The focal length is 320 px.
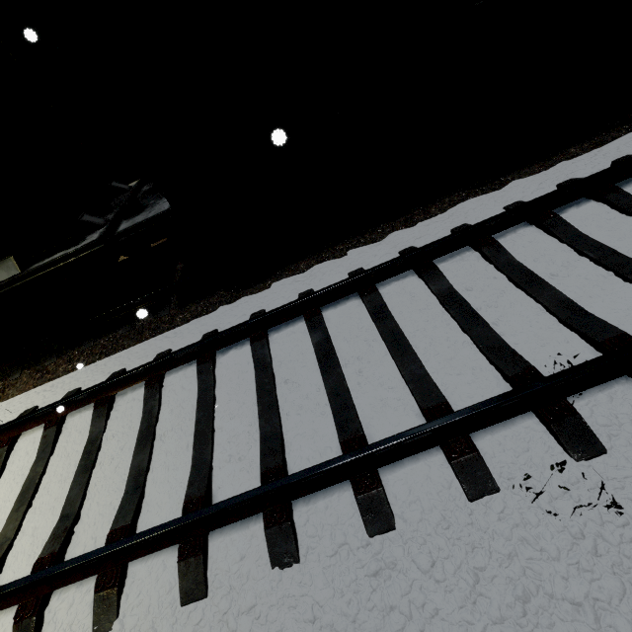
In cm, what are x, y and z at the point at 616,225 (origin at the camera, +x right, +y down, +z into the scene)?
(334, -100, 351)

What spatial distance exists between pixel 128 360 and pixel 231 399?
7.83 feet

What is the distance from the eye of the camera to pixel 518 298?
3281 mm

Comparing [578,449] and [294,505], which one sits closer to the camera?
[578,449]

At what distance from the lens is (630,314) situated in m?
2.78

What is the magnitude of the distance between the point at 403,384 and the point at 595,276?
2.23 meters

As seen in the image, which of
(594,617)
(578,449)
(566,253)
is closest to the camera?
(594,617)

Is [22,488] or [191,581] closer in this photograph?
[191,581]

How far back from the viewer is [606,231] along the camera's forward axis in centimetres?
348

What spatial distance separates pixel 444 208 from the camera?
5.03 m

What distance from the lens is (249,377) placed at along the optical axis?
3791 mm

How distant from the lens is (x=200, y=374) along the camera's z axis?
398 centimetres

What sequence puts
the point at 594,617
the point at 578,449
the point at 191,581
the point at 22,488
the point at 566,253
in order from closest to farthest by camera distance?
1. the point at 594,617
2. the point at 578,449
3. the point at 191,581
4. the point at 566,253
5. the point at 22,488

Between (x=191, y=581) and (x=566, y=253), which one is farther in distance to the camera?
(x=566, y=253)

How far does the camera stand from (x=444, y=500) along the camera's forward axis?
2277 millimetres

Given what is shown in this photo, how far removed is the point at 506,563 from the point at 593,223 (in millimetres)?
3679

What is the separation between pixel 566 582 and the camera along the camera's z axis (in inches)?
74.1

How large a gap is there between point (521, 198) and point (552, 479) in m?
3.79

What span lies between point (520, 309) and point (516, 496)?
70.4 inches

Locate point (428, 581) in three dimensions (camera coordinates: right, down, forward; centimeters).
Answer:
(73, 173, 207)

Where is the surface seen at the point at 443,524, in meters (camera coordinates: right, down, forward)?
(0.89, 1.45, 2.19)

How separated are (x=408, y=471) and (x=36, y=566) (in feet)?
11.4

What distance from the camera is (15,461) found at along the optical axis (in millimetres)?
4160
